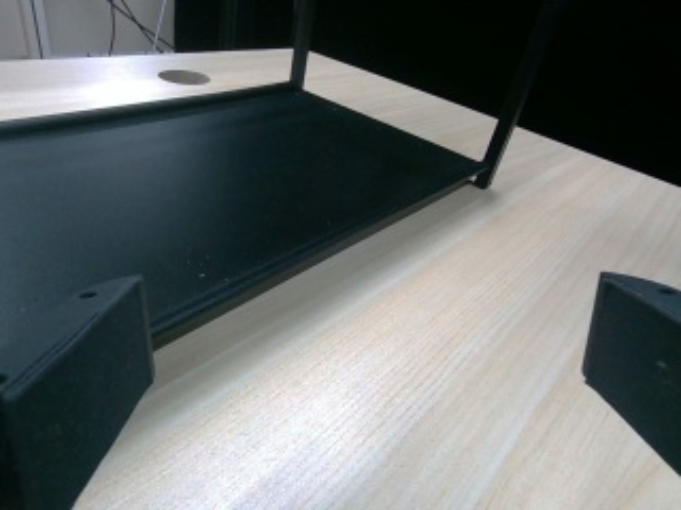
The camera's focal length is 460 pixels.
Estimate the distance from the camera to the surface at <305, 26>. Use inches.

15 inches

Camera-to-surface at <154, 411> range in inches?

6 inches

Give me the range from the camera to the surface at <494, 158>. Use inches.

13 inches

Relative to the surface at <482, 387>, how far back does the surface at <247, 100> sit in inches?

7 inches

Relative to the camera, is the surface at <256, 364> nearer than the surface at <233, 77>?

yes

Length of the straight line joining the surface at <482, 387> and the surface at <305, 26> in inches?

13 inches

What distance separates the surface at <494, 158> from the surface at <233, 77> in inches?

11 inches

